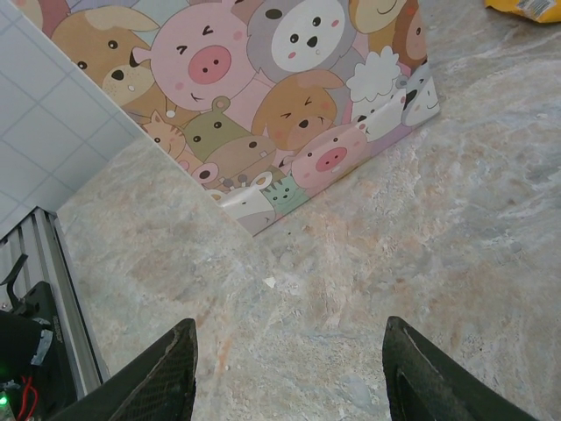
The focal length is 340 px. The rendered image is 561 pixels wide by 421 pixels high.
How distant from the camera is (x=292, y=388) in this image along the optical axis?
9.08 inches

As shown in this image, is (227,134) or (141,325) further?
(141,325)

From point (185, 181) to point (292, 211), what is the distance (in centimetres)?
17.6

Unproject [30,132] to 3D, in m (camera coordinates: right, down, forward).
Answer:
(-0.406, -0.125, 0.543)

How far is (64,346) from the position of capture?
1.170 feet

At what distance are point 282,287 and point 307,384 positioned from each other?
77 mm

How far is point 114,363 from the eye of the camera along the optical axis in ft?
1.032

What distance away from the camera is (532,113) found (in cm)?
26.7

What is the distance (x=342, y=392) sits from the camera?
0.707 feet

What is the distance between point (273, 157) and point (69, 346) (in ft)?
0.973

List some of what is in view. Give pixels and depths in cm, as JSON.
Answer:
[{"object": "metal rail", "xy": [66, 289], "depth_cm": 41.9}]

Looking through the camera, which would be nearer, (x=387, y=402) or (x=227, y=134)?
(x=387, y=402)

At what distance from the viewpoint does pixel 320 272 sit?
0.893 feet

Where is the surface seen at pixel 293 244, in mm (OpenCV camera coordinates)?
(8, 29, 300)

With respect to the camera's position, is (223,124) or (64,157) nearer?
(223,124)

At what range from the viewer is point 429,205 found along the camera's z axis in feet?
0.860

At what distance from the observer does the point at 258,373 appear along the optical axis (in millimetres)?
248

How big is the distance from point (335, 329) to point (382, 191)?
12.0 centimetres
